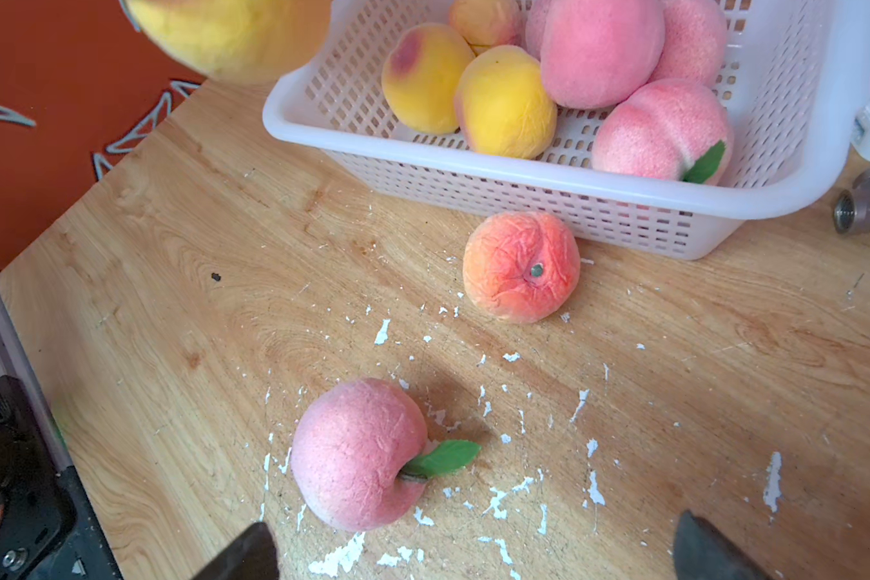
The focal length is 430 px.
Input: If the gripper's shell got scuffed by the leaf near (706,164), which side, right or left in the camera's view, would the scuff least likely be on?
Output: left
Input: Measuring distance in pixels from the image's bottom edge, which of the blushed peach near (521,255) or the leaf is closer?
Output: the blushed peach
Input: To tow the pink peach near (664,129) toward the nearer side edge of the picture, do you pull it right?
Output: yes
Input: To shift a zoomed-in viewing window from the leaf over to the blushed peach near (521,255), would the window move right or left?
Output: left
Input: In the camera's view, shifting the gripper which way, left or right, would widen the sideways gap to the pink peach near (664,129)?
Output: left
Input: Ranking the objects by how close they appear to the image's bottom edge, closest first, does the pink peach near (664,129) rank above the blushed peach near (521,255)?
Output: no
